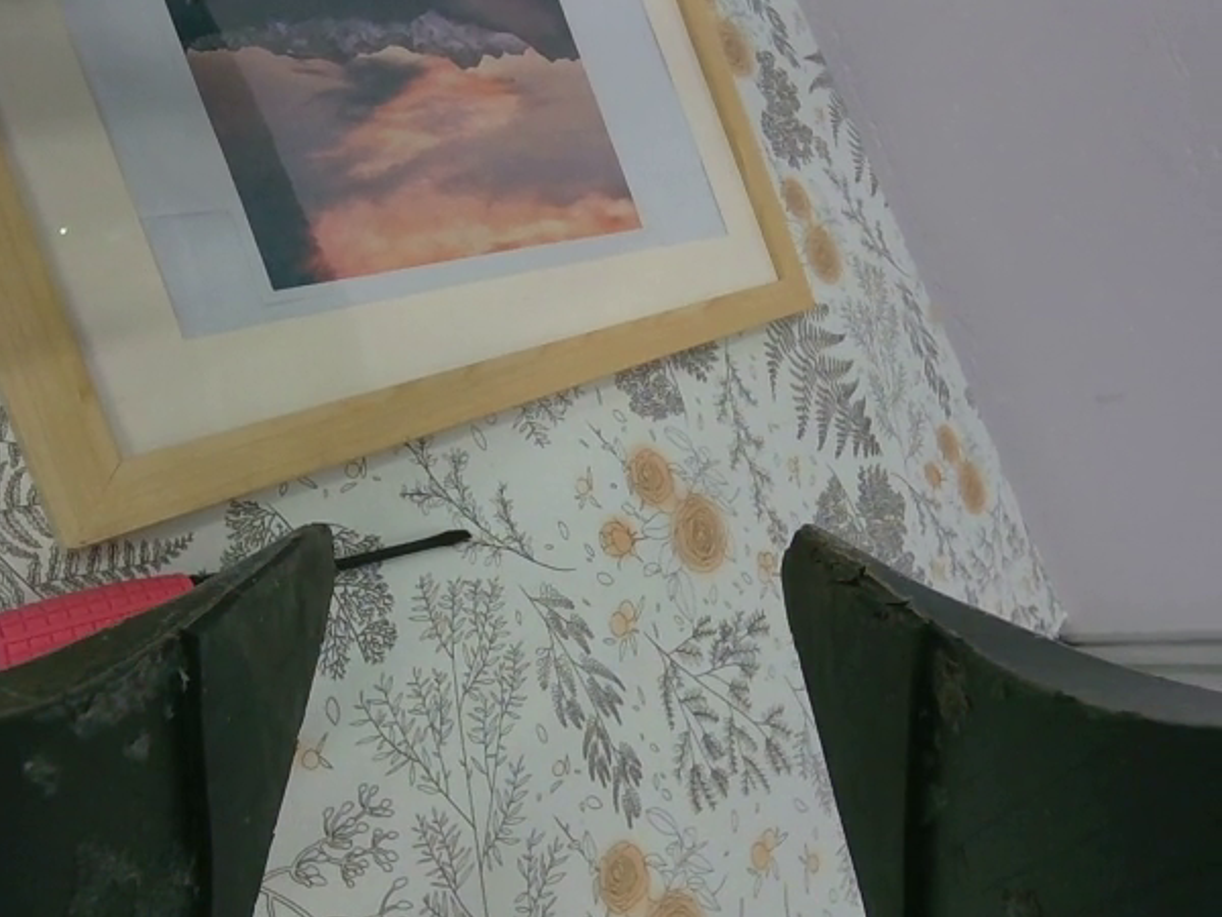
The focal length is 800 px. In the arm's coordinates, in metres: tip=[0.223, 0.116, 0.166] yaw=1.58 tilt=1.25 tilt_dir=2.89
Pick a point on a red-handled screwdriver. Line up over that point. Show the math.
Red-handled screwdriver: at (15, 636)
Spot straight below the gripper: (276, 608)
Gap right in the image: about -0.074 m
Gap up in the image: about -0.012 m
Image right, in the arm's axes = (cos(yaw), sin(yaw)) = (cos(1.58), sin(1.58)) = (-0.009, 1.000)
Image up, in the arm's axes = (-sin(yaw), cos(yaw)) = (-1.000, -0.009)
Move = gap right * image right + gap up * image up = -0.074 * (-0.009, 1.000) + (-0.012) * (-1.000, -0.009) = (0.013, -0.074) m
Goal = tip + move = (0.223, 0.116) + (0.013, -0.074) = (0.236, 0.042) m
Length of the move = sqrt(0.013^2 + (-0.074)^2) = 0.075 m
Lined up to begin with (within 0.02 m)? 0.075 >= 0.02, so no
